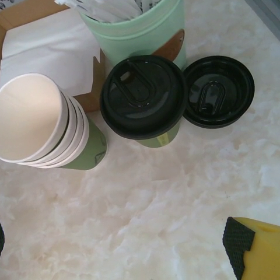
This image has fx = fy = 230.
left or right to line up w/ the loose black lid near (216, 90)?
Confirmed: right.
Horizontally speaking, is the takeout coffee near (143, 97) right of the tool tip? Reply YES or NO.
YES
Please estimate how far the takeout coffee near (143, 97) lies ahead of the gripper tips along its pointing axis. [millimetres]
Roughly 146 mm.
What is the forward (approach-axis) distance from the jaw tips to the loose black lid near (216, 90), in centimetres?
The loose black lid near (216, 90) is 22.5 cm ahead.
